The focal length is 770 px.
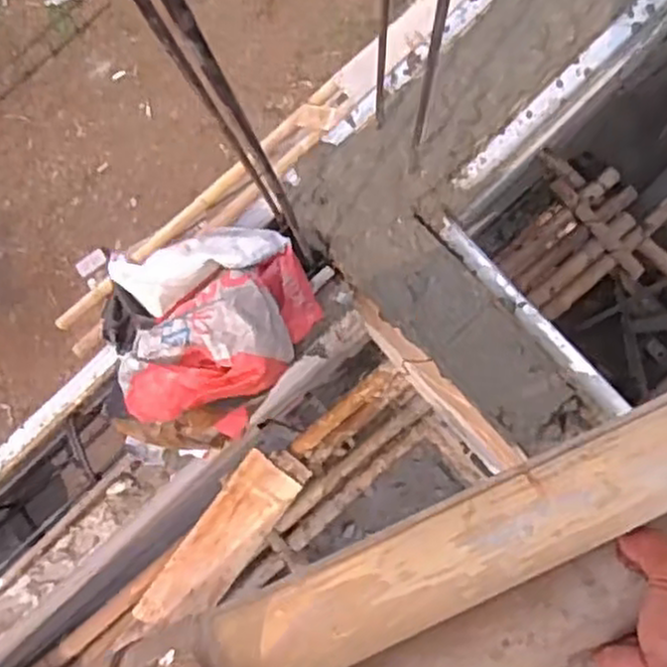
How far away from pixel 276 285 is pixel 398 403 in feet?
5.368

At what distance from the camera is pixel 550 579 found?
0.428 metres

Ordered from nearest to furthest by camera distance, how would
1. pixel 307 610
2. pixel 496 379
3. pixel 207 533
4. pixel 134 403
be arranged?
pixel 307 610 < pixel 134 403 < pixel 496 379 < pixel 207 533

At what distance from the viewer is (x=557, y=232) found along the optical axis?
2493 mm

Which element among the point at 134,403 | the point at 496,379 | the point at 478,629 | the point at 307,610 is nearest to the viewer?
the point at 307,610

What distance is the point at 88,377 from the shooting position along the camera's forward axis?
0.986 meters

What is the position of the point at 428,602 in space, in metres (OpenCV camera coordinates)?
(0.048, 0.135, 0.388)

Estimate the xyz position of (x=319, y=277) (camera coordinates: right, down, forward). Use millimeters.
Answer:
(-18, -69, 951)

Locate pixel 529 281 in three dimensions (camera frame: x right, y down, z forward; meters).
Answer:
(0.634, -0.169, 2.509)

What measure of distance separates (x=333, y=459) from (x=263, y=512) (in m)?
0.279

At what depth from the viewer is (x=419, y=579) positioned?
0.386 metres

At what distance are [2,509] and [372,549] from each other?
93.3cm

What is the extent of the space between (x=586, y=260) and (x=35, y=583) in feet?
6.505

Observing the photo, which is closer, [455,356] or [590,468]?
[590,468]

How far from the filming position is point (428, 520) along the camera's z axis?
1.310ft

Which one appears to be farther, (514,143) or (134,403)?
(514,143)

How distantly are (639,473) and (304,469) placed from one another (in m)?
2.133

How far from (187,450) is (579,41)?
2.237 feet

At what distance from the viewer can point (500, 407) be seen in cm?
93.0

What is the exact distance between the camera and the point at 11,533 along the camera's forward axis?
1151 millimetres

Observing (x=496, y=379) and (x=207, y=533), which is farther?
(x=207, y=533)

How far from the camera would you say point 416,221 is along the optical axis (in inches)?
37.56

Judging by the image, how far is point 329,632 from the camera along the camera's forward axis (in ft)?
1.253
